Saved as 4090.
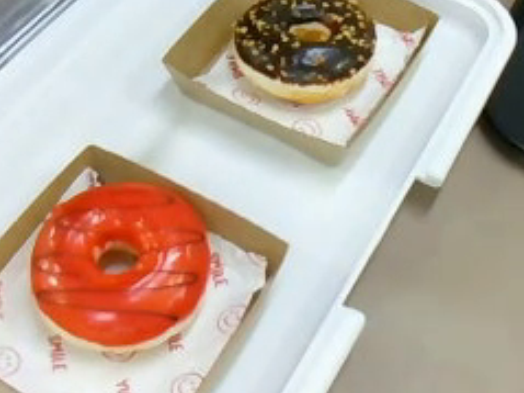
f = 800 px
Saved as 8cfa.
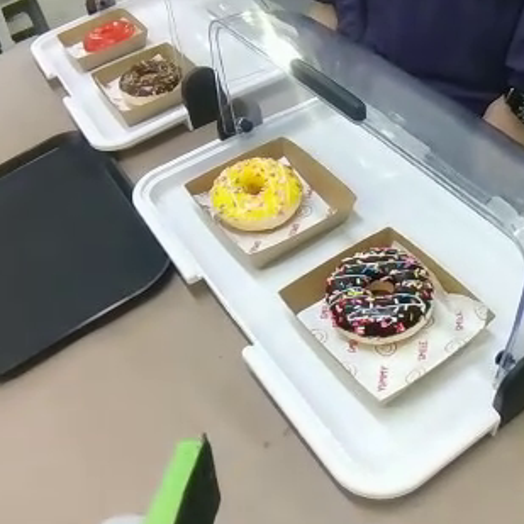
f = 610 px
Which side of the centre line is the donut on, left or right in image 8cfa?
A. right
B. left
A
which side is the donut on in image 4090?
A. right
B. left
B
